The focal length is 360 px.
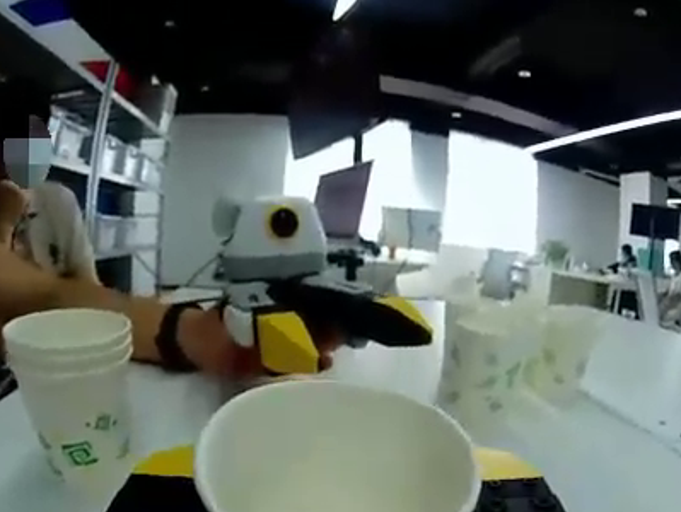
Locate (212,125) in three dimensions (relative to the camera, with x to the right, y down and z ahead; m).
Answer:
(-1.645, -1.725, 4.308)

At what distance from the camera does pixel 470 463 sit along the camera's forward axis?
0.250 ft

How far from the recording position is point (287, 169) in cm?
443.4

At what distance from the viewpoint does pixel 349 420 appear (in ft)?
0.336

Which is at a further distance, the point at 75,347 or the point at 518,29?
the point at 518,29

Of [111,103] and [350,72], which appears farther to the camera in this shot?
[111,103]

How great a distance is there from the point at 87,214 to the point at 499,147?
498.4cm

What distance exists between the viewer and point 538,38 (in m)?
2.558

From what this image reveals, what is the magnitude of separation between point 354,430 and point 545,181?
575.6 cm

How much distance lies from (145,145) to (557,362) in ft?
12.853

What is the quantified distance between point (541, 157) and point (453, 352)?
5.717m

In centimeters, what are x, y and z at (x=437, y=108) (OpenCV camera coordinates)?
(132.2, -202.8, 454.4)

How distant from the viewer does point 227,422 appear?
0.286 feet

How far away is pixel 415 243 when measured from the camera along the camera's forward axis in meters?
4.462

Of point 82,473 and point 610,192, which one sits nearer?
point 82,473

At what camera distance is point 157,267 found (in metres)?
3.519

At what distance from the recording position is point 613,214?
483.9cm

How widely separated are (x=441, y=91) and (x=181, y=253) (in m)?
3.713

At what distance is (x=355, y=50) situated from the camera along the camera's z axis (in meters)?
0.819

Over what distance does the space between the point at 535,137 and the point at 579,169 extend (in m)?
1.037

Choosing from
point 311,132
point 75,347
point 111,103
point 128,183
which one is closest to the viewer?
point 75,347

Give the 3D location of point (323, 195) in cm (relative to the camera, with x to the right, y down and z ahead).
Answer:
(-5.5, -20.0, 118.2)

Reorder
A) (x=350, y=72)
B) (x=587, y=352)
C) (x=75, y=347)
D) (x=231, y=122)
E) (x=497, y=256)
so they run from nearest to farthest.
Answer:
(x=75, y=347) < (x=587, y=352) < (x=350, y=72) < (x=497, y=256) < (x=231, y=122)
